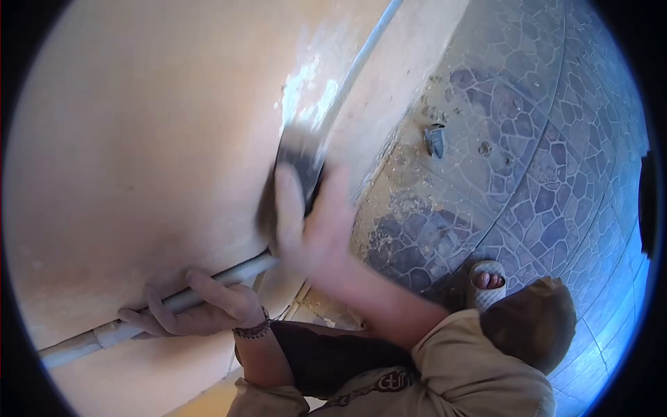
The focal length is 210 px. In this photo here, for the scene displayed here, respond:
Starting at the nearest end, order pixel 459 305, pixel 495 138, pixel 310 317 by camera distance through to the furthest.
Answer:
1. pixel 495 138
2. pixel 459 305
3. pixel 310 317

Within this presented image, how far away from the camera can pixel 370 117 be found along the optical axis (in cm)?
30.1

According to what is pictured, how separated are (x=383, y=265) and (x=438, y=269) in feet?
0.483

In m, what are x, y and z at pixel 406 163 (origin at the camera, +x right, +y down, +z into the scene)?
(0.176, -0.095, 0.459)

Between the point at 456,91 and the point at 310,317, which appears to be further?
the point at 310,317

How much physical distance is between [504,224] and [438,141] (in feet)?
0.807

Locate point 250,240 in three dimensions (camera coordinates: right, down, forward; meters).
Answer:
(-0.093, 0.042, 0.238)

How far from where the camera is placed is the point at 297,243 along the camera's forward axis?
0.586 feet

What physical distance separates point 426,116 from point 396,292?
375 millimetres

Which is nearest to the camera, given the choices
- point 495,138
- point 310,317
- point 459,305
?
point 495,138

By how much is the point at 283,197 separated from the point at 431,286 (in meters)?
0.475

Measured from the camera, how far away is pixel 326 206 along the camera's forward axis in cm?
17.4

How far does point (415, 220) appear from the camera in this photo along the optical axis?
1.553 ft

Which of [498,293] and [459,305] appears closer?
[498,293]

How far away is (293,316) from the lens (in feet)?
2.355

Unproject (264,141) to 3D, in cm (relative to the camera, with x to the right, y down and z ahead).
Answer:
(-5.2, -5.2, 16.2)

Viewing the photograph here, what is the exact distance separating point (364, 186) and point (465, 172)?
24.3cm

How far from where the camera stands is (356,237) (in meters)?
0.553

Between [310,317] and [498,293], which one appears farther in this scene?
[310,317]

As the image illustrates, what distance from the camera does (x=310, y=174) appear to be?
170 mm

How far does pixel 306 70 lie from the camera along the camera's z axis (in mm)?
146

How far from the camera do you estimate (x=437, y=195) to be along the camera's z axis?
43.7cm

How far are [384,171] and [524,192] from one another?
0.353 m
